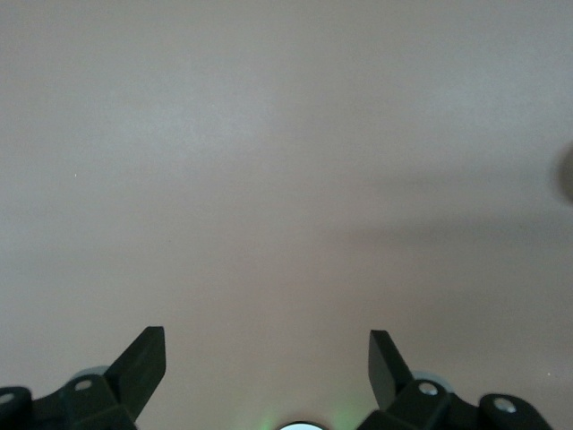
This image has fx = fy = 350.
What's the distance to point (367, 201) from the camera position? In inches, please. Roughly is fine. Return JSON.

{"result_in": 24}

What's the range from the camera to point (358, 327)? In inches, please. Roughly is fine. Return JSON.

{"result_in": 26}

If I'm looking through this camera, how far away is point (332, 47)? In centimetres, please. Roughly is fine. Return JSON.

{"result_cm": 56}

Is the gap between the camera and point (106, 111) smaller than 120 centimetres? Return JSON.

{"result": true}

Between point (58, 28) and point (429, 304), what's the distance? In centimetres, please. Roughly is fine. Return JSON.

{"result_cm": 81}

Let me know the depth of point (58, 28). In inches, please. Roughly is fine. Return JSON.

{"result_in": 23}

